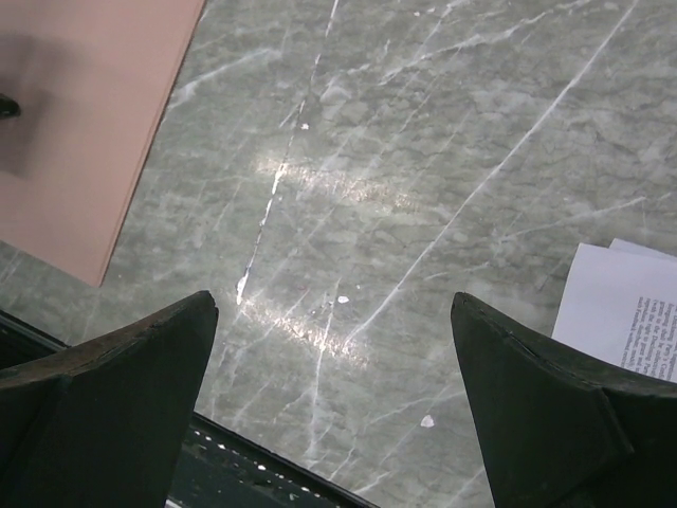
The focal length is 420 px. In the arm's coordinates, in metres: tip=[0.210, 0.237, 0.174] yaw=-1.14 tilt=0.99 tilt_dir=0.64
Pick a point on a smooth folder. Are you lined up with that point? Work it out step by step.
Smooth folder: at (90, 68)
Spot straight below the gripper: (411, 295)
Error right in the image ≈ -0.310 m
Error up in the image ≈ 0.221 m
Image right, in the arm's axes = (cos(yaw), sin(yaw)) = (cos(-1.14), sin(-1.14)) = (0.418, -0.909)
Image up, in the arm's axes = (-sin(yaw), cos(yaw)) = (0.909, 0.418)
Move = error right · image right + error up · image up = -0.310 · (0.418, -0.909) + 0.221 · (0.909, 0.418) = (0.071, 0.374) m
New position = tip + move = (0.210, 0.237) + (0.071, 0.374) = (0.281, 0.611) m
Length of the move = √(0.071² + 0.374²) = 0.381 m
Lined up (within 0.02 m)? 0.381 ≥ 0.02, so no
